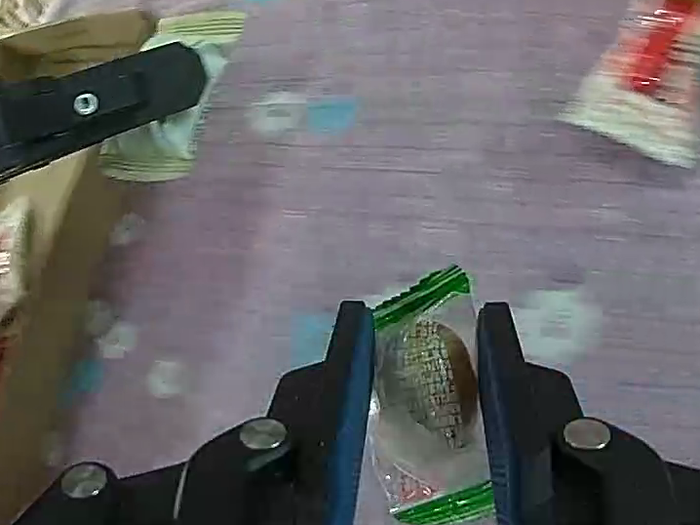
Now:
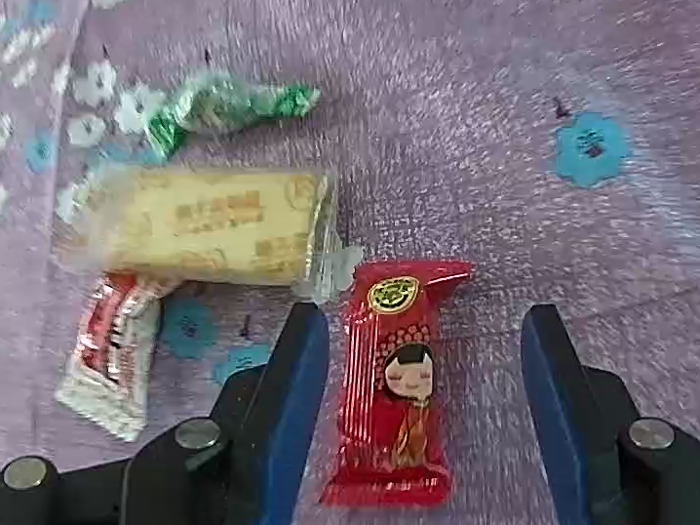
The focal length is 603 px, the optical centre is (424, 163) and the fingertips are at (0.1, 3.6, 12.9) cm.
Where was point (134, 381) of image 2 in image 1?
[697, 105]
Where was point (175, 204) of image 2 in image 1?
out of view
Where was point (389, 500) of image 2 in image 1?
out of view
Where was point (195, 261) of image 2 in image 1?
out of view
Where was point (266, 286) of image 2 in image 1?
out of view
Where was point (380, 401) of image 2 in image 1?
out of view
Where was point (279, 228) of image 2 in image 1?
out of view
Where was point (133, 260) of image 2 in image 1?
out of view
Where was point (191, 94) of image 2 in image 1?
out of view
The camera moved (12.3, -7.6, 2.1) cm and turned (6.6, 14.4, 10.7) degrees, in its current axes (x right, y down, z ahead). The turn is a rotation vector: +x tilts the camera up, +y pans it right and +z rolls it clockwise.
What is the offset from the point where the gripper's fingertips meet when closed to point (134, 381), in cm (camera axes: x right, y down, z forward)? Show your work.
Same point in image 1: (697, 105)
Lens distortion: too large to triangulate
Depth ~ 16.4 cm
Right of the camera ~ -9.1 cm
Down from the camera ~ 6.8 cm
Offset = (right, down, depth) - fingertips = (-9.1, 6.8, 16.4) - (0.1, 3.6, 12.9) = (-9.2, 3.2, 3.5) cm
If I closed now, would that point be between the fingertips? no
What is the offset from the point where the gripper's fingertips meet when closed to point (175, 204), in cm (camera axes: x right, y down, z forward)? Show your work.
Same point in image 1: out of view, so can't triangulate
Depth ~ 17.5 cm
Right of the camera ~ -7.7 cm
Down from the camera ~ 1.3 cm
Offset = (right, down, depth) - fingertips = (-7.7, 1.3, 17.5) - (0.1, 3.6, 12.9) = (-7.8, -2.3, 4.6) cm
If I closed now, would that point be between the fingertips? no
